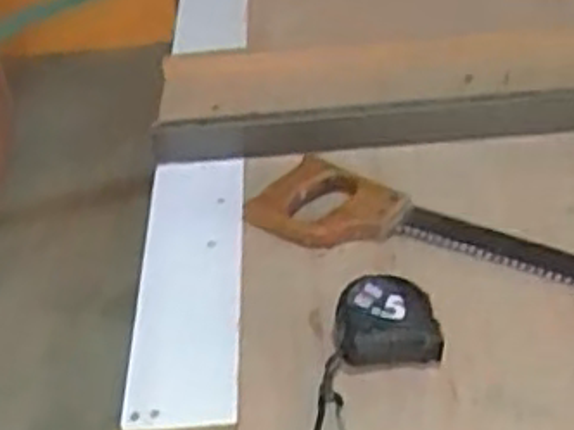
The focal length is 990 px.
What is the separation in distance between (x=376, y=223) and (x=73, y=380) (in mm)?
1279

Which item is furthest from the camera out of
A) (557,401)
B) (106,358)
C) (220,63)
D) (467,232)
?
(106,358)

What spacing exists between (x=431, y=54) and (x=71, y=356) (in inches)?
50.03

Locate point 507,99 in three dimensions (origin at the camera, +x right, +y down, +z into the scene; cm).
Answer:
(19.2, -10.1, 85.9)

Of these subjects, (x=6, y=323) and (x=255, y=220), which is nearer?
(x=255, y=220)

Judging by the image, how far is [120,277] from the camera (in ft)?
6.704

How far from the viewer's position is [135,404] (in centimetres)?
71.7

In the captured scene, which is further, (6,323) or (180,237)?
(6,323)

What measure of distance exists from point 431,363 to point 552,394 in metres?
0.087

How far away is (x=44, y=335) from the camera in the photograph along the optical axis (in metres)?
2.004

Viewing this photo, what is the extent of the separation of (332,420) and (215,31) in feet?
2.709

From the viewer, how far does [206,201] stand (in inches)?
34.59

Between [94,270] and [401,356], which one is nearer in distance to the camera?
[401,356]

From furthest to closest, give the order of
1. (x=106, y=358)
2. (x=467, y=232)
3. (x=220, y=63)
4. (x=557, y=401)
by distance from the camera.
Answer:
(x=106, y=358) > (x=220, y=63) > (x=467, y=232) > (x=557, y=401)

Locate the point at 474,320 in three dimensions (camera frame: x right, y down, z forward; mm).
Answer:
(146, 82, 769)

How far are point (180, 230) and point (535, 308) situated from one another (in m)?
0.309

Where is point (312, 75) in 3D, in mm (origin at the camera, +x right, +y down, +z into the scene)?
(25, -138, 974)

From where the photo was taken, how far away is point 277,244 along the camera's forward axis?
837mm

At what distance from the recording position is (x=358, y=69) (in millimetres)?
964

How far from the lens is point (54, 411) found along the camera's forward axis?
192.0 cm

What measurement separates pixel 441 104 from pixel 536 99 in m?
0.085

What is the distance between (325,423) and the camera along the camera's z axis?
0.687 meters

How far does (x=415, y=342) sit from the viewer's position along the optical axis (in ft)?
2.278
